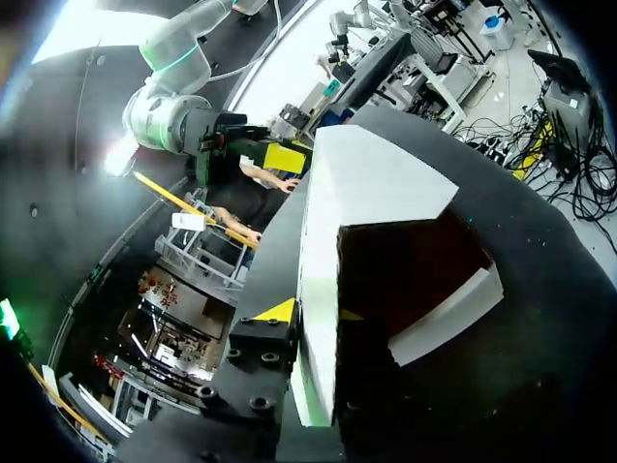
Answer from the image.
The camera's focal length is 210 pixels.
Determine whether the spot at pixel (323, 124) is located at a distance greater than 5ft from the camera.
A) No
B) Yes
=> B
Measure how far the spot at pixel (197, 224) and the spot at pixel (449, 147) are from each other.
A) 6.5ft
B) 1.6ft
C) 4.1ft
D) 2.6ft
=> C
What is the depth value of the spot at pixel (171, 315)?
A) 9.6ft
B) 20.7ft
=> A
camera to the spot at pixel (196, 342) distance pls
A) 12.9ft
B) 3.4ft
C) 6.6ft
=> A
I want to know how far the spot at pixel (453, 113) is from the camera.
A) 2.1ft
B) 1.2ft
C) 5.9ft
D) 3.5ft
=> D
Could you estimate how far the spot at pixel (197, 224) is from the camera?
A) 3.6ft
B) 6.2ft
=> A
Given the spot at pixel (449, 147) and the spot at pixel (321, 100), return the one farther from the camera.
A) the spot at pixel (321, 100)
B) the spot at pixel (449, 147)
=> A
